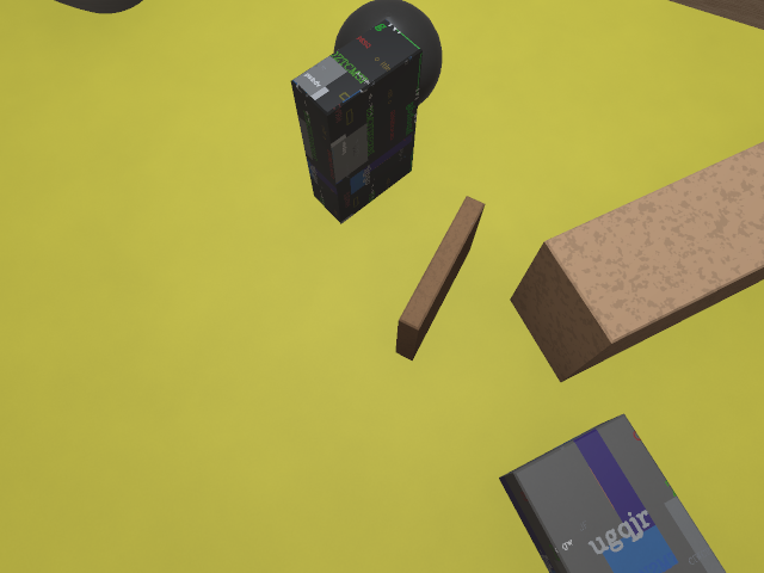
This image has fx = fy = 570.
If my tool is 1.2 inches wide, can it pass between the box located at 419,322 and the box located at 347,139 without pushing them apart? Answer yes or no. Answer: Yes.
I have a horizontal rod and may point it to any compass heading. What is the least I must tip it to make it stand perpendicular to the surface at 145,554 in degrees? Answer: 90
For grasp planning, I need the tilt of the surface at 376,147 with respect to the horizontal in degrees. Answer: 90
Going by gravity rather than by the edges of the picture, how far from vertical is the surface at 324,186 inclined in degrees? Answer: 0
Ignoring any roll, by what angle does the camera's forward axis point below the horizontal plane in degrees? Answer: 68
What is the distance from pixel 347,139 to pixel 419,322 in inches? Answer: 3.2
